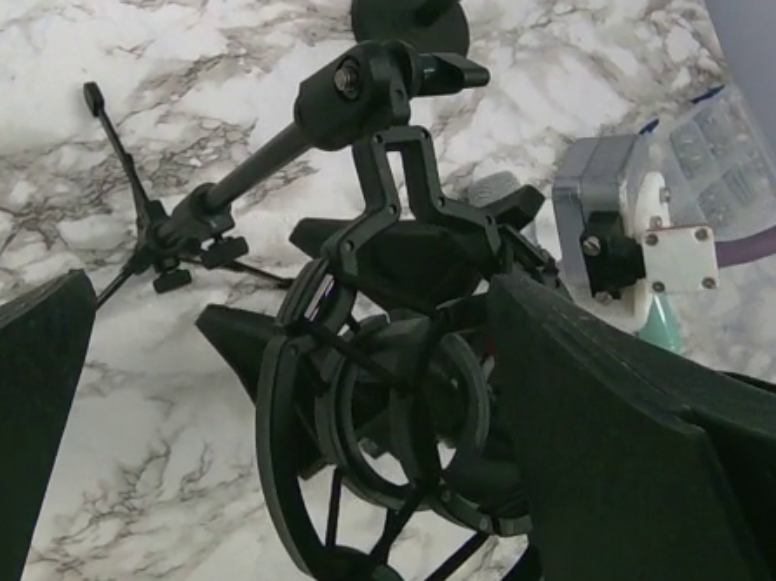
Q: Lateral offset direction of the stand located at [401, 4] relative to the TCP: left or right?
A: Right.
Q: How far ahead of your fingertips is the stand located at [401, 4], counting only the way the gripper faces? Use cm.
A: About 40.0 cm.
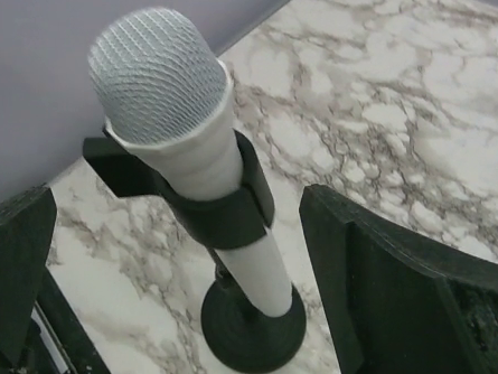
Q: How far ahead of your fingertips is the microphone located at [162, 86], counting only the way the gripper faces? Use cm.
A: About 3.3 cm.
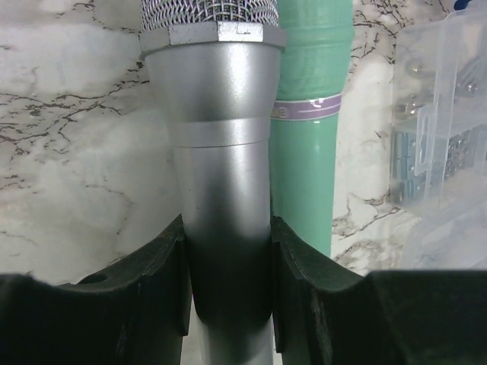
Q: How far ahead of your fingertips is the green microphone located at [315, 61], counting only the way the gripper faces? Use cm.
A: About 3.2 cm.
